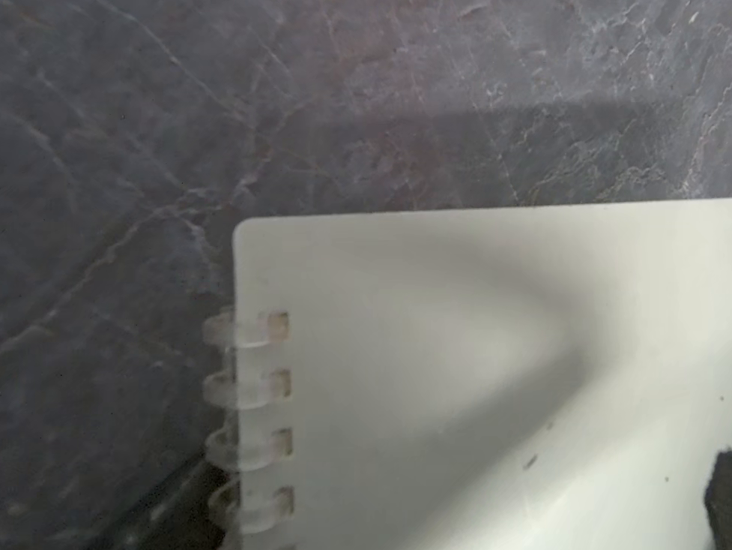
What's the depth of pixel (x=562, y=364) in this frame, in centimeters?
12.0 cm
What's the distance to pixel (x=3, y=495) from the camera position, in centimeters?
9.9 cm
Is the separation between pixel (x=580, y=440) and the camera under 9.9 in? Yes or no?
yes
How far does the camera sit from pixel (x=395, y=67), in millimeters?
120 mm
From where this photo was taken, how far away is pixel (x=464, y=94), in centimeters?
12.8 cm
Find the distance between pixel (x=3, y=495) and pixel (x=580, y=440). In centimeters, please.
11.5 cm
